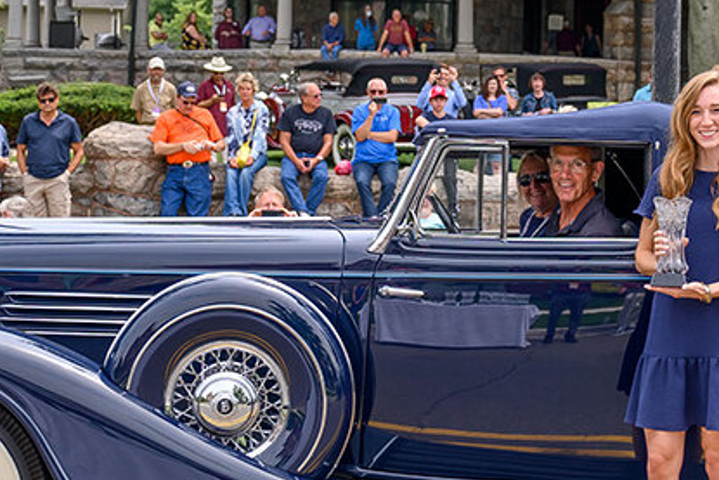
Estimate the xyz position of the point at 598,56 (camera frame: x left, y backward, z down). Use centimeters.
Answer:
(-560, -3464, -431)

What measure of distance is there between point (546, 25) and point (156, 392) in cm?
3090

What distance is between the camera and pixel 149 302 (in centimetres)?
593

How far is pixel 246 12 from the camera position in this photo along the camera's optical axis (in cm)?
3675

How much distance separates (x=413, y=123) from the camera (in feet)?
78.4

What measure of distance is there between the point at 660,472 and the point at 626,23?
29.4 meters

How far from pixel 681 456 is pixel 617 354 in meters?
0.60

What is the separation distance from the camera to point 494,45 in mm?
34904

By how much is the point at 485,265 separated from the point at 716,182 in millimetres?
1062

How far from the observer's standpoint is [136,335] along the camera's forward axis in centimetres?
585

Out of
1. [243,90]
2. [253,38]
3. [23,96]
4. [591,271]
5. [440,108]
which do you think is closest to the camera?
[591,271]

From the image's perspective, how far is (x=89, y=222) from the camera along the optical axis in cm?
648

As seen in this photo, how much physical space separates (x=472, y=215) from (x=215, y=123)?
939 cm

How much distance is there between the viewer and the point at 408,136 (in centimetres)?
2293

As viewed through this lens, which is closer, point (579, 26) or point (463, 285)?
point (463, 285)

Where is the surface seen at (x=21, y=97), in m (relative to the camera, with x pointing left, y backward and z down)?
(5.07, -23.14, -2.16)

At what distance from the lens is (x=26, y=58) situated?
33096 mm

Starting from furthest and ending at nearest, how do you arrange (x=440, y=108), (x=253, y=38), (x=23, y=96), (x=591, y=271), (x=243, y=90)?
(x=253, y=38)
(x=23, y=96)
(x=440, y=108)
(x=243, y=90)
(x=591, y=271)

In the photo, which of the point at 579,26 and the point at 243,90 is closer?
the point at 243,90

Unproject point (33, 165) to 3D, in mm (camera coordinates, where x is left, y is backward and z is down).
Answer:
(3076, -14582, -717)

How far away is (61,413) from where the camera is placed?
17.9ft

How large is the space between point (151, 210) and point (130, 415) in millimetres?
9803

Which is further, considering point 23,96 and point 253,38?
point 253,38
